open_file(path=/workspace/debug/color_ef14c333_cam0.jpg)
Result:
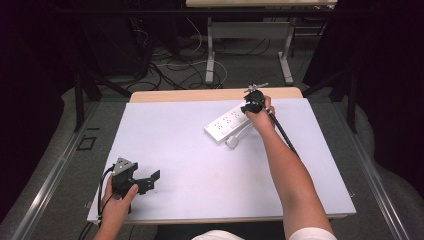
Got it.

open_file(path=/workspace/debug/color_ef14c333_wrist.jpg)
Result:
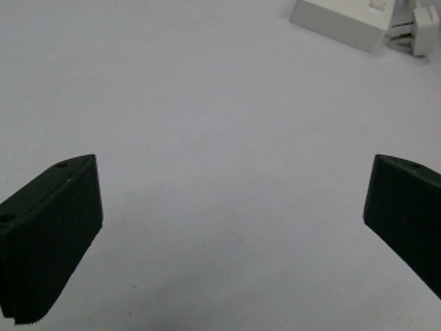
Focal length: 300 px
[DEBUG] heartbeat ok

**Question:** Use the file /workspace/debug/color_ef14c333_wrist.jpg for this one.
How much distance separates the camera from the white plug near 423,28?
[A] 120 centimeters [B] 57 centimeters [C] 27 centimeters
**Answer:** C

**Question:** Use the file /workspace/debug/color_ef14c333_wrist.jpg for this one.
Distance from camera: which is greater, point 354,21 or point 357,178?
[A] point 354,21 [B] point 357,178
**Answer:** A

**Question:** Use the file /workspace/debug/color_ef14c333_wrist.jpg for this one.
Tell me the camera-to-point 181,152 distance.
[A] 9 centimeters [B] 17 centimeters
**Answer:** B

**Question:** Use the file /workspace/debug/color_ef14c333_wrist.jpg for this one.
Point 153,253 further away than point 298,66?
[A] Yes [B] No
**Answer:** B

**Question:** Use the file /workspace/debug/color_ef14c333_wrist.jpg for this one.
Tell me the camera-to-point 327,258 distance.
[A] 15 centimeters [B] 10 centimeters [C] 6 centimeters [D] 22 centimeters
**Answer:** A

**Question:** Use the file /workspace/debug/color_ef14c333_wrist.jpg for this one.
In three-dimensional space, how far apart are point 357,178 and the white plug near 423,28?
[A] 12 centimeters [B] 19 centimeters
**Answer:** B

